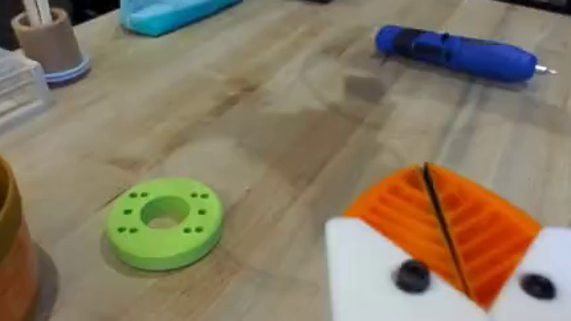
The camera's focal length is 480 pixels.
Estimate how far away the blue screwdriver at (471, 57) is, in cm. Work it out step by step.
Real span ≈ 24.5 cm
Opposite edges: (376, 41), (556, 72)
Apparent span = √((556 − 376)² + (72 − 41)²) = 183 px
Distance from the camera = focal length × real span / apparent span = 480 × 24.5 / 183 = 64.3 cm
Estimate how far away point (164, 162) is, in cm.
45.7
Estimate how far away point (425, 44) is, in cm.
62.8
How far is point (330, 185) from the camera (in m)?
0.44
